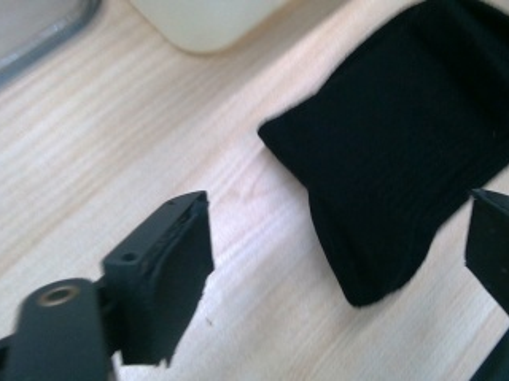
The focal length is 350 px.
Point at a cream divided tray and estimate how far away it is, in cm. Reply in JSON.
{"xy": [202, 26], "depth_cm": 18.4}
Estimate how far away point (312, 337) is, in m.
0.153
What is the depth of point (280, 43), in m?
0.196
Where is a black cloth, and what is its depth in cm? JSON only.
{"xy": [431, 107], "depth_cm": 17.6}
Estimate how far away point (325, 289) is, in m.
0.159
